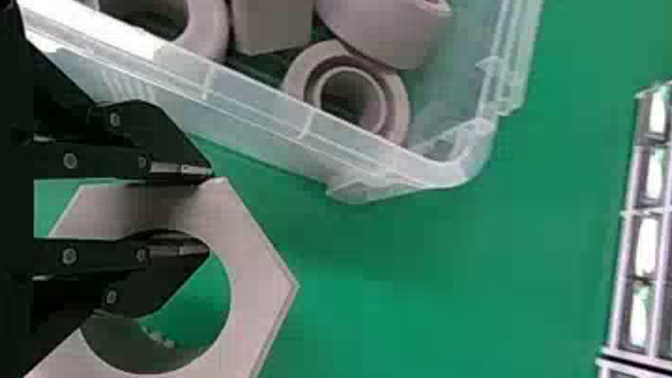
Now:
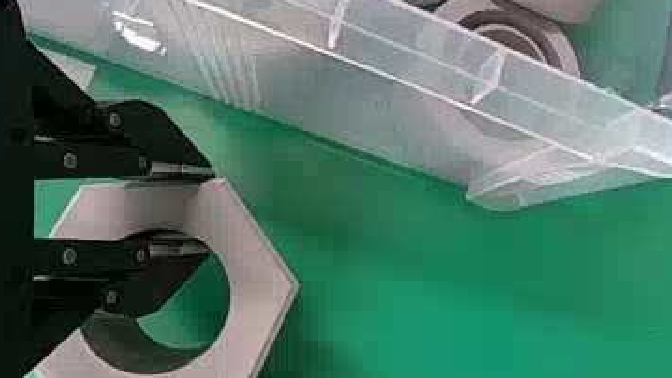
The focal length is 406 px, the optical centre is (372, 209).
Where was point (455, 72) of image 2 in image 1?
[284, 122]
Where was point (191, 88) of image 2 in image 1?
[98, 97]
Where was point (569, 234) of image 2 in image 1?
[408, 222]
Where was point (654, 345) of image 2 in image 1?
[465, 302]
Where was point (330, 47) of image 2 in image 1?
[204, 100]
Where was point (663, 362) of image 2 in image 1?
[471, 313]
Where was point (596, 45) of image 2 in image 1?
[421, 86]
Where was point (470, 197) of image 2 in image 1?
[328, 192]
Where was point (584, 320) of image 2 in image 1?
[415, 285]
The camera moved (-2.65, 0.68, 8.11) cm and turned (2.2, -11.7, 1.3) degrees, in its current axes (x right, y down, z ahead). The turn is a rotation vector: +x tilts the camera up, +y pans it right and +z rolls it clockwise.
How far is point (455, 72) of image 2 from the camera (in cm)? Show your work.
Match in image 1: (284, 122)
Lens distortion: small
Corrected for the turn = (284, 122) rotated by (-2.2, 11.7, -1.3) degrees = (367, 141)
Disparity in x = 367 - 455 = -88 px
Pixels from centre = 367 - 372 = -5 px
Depth = (focal length · move right - pixels from centre · move ahead) / disparity = (406 · (-2.65) - (-5) · 8.11) / (-88) = (-1075.9 - (-40.55)) / (-88) = -1035.35 / (-88) = 11.8 cm
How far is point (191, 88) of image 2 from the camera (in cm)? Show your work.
Match in image 1: (98, 97)
Lens distortion: small
Corrected for the turn = (98, 97) rotated by (-2.2, 11.7, -1.3) degrees = (205, 129)
Disparity in y = 129 - 88 = 41 px
Pixels from centre = 129 - 209 = -80 px
Depth = (focal length · move down - pixels from centre · move ahead) / disparity = (406 · 0.68 - (-80) · 8.11) / 41 = (276.08 - (-648.8)) / 41 = 924.88 / 41 = 22.6 cm
